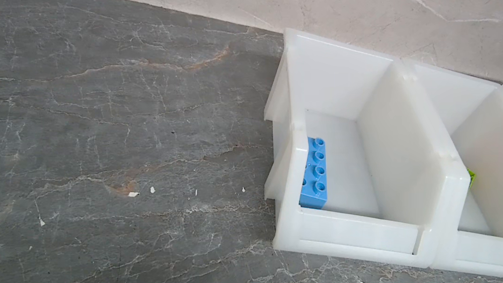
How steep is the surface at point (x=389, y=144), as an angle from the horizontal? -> approx. 89 degrees
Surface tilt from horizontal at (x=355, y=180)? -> approx. 0 degrees
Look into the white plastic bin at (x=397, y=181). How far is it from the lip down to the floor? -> approx. 2.9 in
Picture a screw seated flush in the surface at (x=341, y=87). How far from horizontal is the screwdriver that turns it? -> approx. 0 degrees
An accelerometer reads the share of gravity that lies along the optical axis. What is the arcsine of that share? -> approx. 45 degrees
